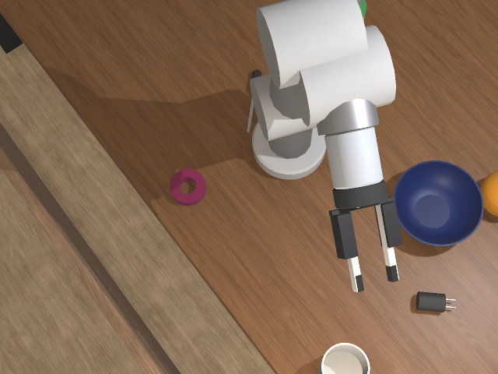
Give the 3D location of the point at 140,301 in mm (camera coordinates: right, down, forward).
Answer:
(-299, 315, 2103)

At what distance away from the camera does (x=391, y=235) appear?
991mm

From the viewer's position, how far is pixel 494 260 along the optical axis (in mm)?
1333

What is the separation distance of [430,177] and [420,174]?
0.84 inches

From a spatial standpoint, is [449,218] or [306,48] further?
[449,218]

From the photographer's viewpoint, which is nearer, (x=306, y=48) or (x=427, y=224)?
(x=306, y=48)

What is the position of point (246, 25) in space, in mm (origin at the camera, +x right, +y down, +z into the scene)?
(-5, -318, 1503)

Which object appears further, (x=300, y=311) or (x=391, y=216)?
(x=300, y=311)

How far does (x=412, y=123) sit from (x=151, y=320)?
3.278 feet

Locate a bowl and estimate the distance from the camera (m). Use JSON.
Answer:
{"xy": [438, 203], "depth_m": 1.366}

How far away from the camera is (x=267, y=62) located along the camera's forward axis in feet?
3.255

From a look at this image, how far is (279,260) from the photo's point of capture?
1.342m

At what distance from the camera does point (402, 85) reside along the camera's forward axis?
1451mm

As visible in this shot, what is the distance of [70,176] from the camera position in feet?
7.323

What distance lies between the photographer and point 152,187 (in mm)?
1394

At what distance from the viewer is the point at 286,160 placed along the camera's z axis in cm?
136.7

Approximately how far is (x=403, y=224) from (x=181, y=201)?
393 mm

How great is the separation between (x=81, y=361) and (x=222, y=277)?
88.1 cm
